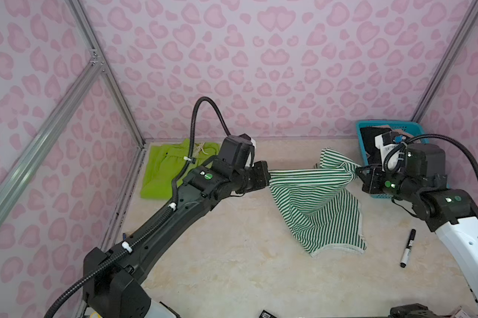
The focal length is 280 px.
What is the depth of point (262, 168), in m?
0.68
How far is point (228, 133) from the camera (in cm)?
71.0
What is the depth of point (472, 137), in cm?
89.9
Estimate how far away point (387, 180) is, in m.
0.63
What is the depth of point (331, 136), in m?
1.27
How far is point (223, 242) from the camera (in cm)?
93.1
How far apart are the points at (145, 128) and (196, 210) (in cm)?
84.2
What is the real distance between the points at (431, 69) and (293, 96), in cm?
51.0
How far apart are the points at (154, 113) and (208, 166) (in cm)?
67.4
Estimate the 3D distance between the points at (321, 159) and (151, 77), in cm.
69.9
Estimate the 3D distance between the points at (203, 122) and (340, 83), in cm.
57.8
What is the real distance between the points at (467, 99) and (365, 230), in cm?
54.9
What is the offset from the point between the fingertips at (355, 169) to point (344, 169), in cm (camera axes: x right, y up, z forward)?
-2.8, 0.0, 0.6
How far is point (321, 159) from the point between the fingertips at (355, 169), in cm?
10.2
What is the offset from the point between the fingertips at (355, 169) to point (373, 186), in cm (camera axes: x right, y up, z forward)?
0.5, -3.7, -10.1
